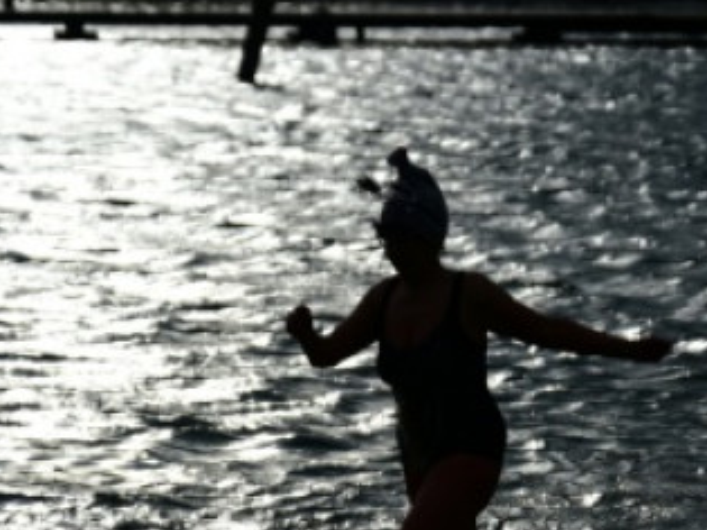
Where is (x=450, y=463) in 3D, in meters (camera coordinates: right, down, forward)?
(0.34, 0.70, 9.11)

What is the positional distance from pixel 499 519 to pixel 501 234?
36.8 feet

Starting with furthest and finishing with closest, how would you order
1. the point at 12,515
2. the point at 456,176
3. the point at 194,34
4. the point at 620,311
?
the point at 194,34 → the point at 456,176 → the point at 620,311 → the point at 12,515

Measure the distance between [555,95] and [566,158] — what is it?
9.90 m

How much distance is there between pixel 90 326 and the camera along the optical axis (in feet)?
51.5

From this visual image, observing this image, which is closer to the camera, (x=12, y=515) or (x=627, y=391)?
(x=12, y=515)

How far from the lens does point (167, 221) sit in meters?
22.0

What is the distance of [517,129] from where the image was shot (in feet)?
107

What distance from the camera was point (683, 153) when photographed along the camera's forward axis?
29.8 m

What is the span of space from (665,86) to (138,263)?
22923 mm

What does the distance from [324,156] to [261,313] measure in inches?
479

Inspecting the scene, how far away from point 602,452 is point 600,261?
806cm

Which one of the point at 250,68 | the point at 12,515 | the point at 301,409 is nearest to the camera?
the point at 12,515

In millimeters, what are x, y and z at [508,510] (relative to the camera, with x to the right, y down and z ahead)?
(636, 1009, 10560)

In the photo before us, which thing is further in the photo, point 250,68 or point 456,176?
point 250,68

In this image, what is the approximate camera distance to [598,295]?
1787 centimetres

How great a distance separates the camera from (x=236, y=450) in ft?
38.9

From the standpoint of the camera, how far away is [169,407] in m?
12.9

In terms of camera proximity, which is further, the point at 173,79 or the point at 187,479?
the point at 173,79

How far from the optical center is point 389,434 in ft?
40.6

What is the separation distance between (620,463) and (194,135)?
2011 cm

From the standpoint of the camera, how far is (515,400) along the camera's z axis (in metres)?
13.3

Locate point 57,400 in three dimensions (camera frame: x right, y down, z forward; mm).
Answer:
(-1493, 684, 13034)
